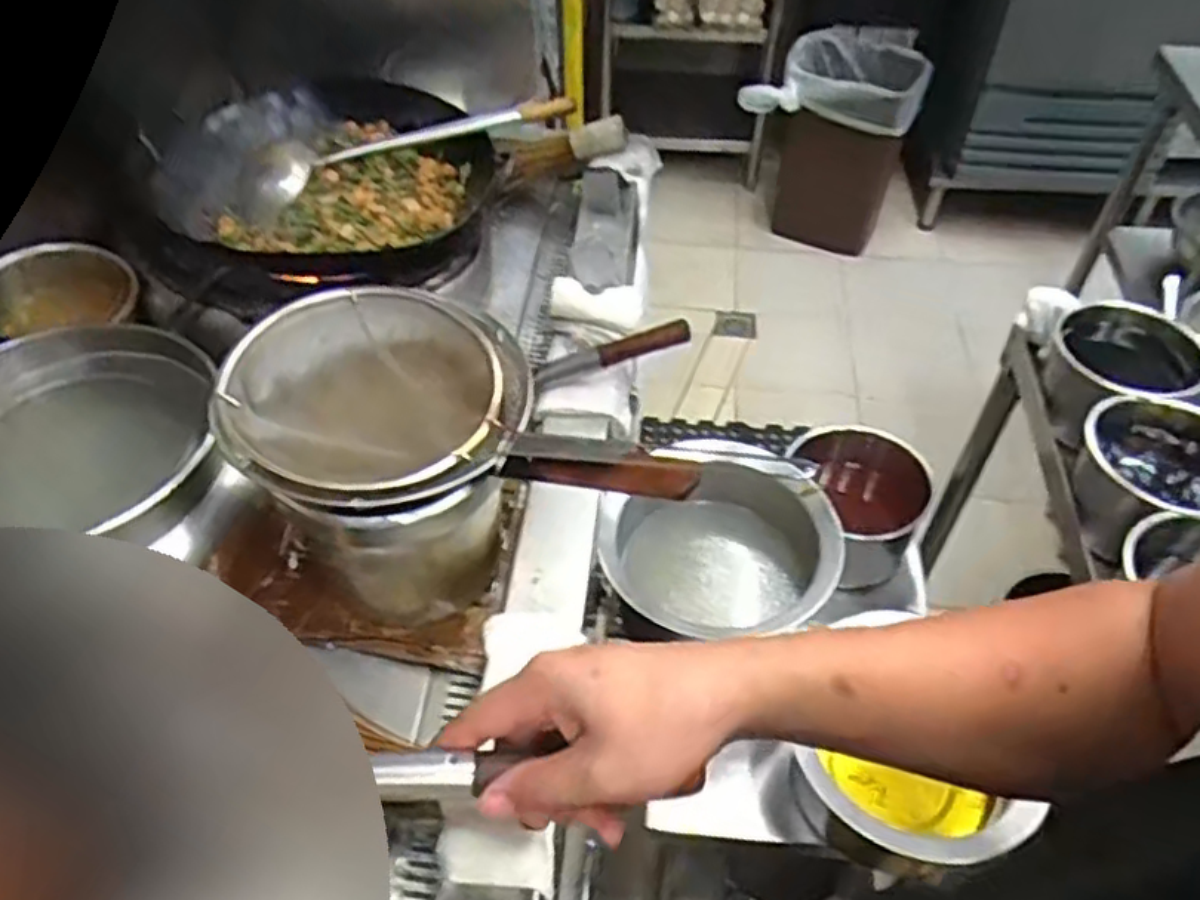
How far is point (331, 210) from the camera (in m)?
1.084
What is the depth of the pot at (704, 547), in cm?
104.3
